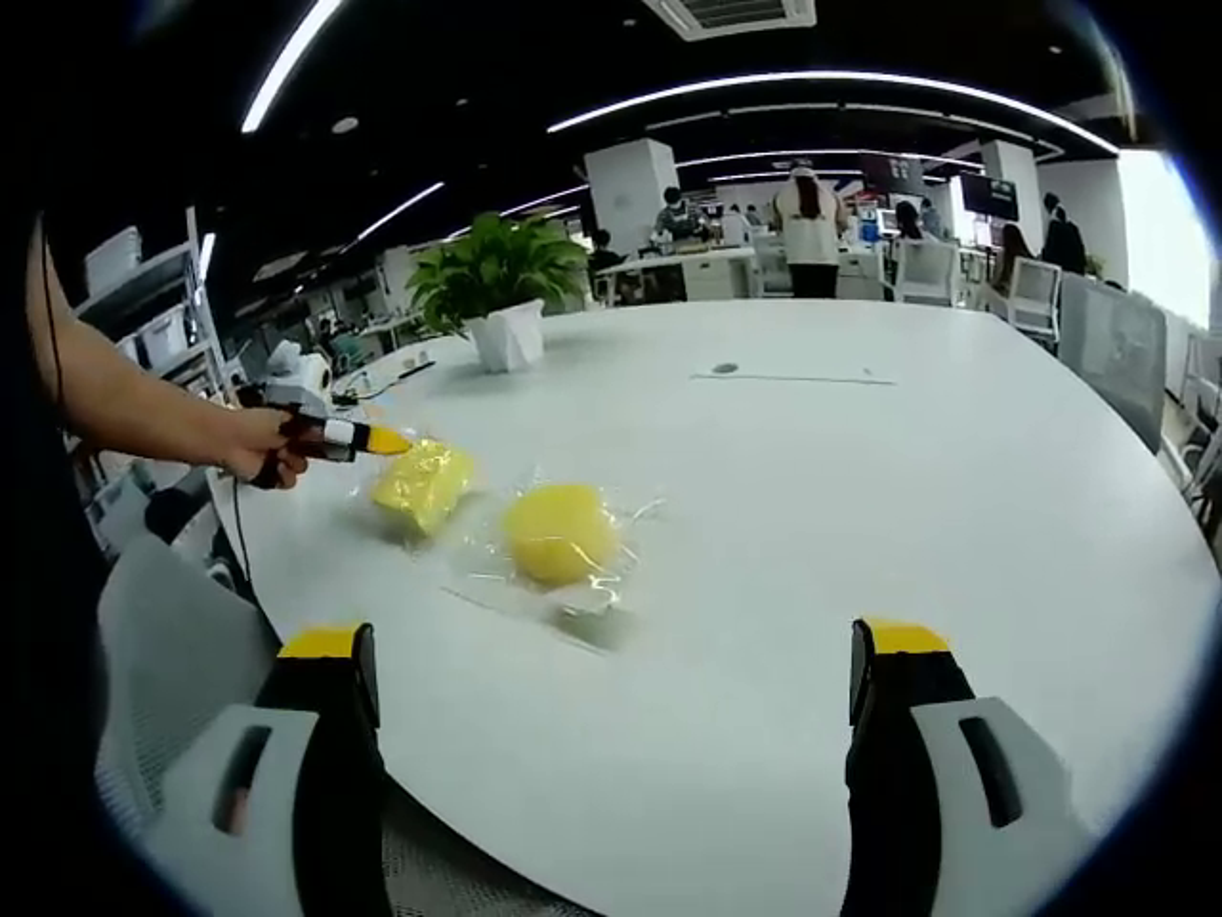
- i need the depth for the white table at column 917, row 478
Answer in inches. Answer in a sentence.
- From the viewpoint of this photo, the white table at column 917, row 478 is 10.9 in away.
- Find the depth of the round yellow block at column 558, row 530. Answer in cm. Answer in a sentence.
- Along the camera's viewing axis, the round yellow block at column 558, row 530 is 26.3 cm out.
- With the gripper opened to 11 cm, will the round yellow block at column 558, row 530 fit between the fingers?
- yes
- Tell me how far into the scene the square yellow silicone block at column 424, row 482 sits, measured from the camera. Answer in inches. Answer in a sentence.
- From where the picture was taken, the square yellow silicone block at column 424, row 482 is about 14.1 in away.
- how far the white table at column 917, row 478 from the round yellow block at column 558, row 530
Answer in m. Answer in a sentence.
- The estimated distance from the round yellow block at column 558, row 530 to the white table at column 917, row 478 is 0.302 m.
